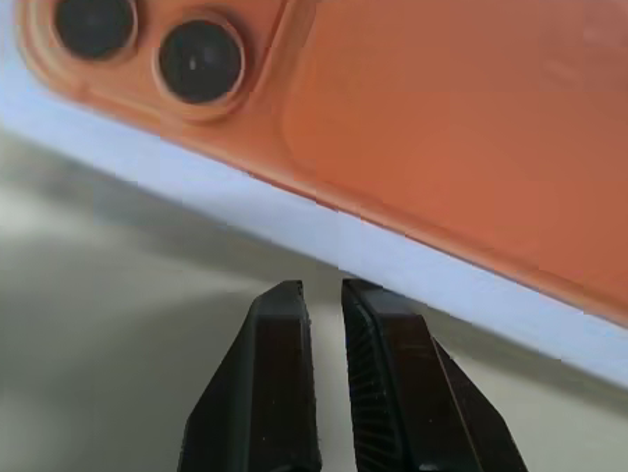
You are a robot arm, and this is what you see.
[request] Is it the case that the spot at pixel (262, 408) is closer to the camera than the spot at pixel (290, 112)? Return JSON.
[reply] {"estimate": true}
[request] Work out how far the spot at pixel (468, 417) is from the camera's viewpoint. [cm] Return JSON.
[reply] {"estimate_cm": 6.6}
[request] How far is the spot at pixel (213, 387) located from the spot at pixel (262, 408)? [cm] Return JSON.
[reply] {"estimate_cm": 0.9}
